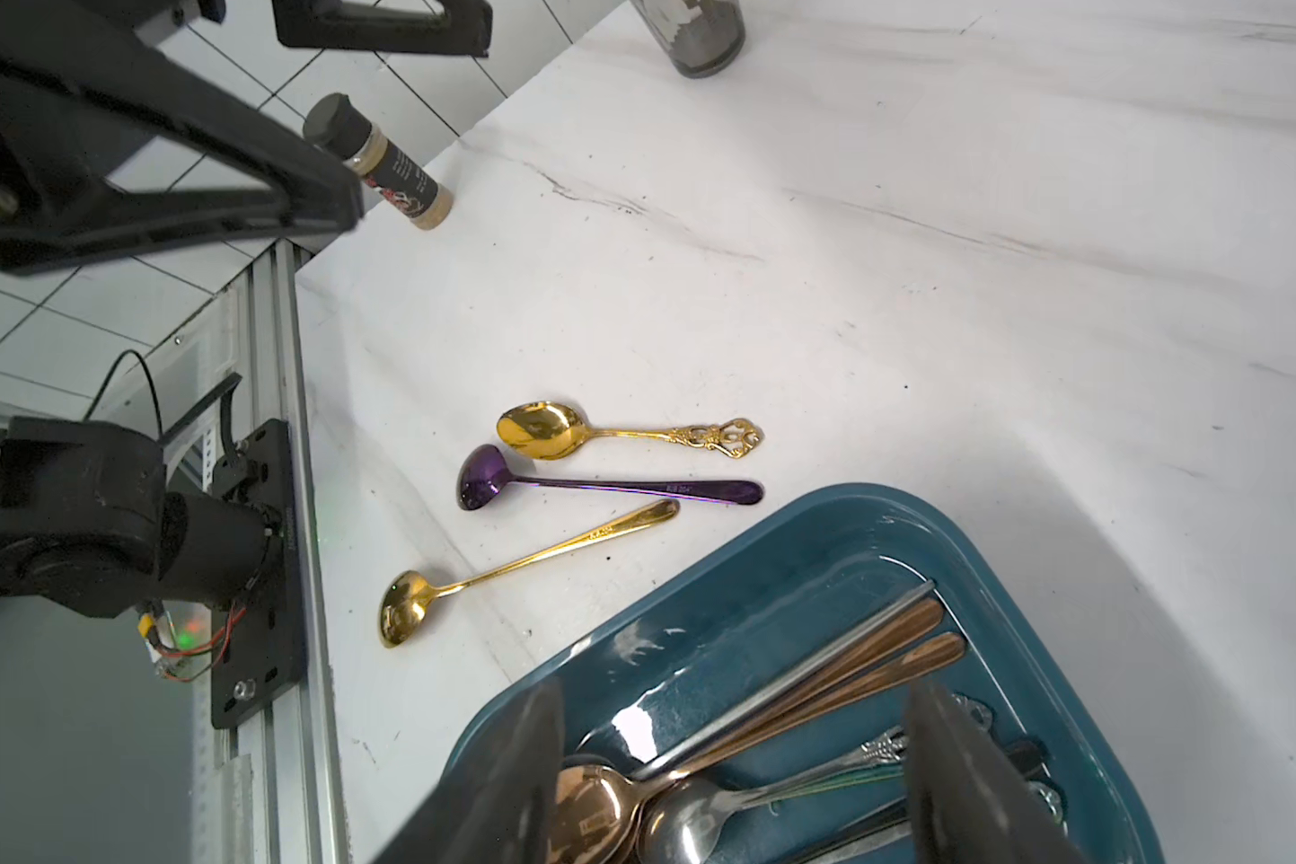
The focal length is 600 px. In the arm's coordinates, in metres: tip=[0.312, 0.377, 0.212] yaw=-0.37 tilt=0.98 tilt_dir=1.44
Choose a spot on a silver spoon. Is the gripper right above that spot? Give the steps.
Silver spoon: pixel (683, 821)
Where the gripper would land: (878, 713)
Gap right in the image ≈ -0.083 m
Gap up in the image ≈ -0.039 m
Image right, in the arm's axes = (cos(yaw), sin(yaw)) = (cos(-0.37), sin(-0.37)) = (0.932, -0.362)
Image up, in the arm's axes = (-sin(yaw), cos(yaw)) = (0.362, 0.932)
Move = gap right × image right + gap up × image up = -0.083 × (0.932, -0.362) + (-0.039) × (0.362, 0.932) = (-0.091, -0.006) m
Goal = tip + move = (0.312, 0.377) + (-0.091, -0.006) = (0.221, 0.371) m
Distance to move = √((-0.091)² + (-0.006)²) = 0.091 m
Lined up (within 0.02 m)? 0.091 ≥ 0.02, so no
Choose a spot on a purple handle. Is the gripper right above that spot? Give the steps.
Purple handle: pixel (737, 492)
Where the gripper would land: (878, 713)
Gap right in the image ≈ -0.063 m
Gap up in the image ≈ 0.094 m
Image right, in the arm's axes = (cos(yaw), sin(yaw)) = (cos(-0.37), sin(-0.37)) = (0.932, -0.362)
Image up, in the arm's axes = (-sin(yaw), cos(yaw)) = (0.362, 0.932)
Move = gap right × image right + gap up × image up = -0.063 × (0.932, -0.362) + 0.094 × (0.362, 0.932) = (-0.025, 0.110) m
Goal = tip + move = (0.312, 0.377) + (-0.025, 0.110) = (0.287, 0.487) m
Distance to move = √((-0.025)² + 0.110²) = 0.113 m
Lined up (within 0.02 m)? 0.113 ≥ 0.02, so no
